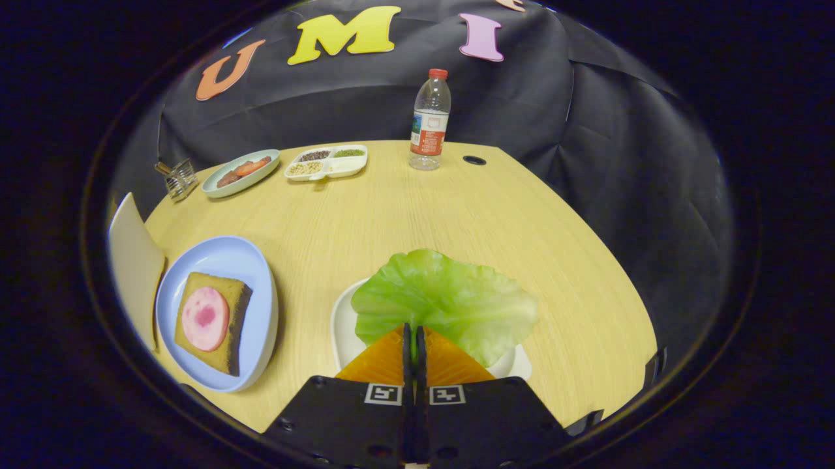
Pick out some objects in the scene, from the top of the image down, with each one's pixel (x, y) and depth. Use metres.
1. clear plastic bottle: [432, 102], 0.285 m
2. white divided tray: [332, 167], 0.361 m

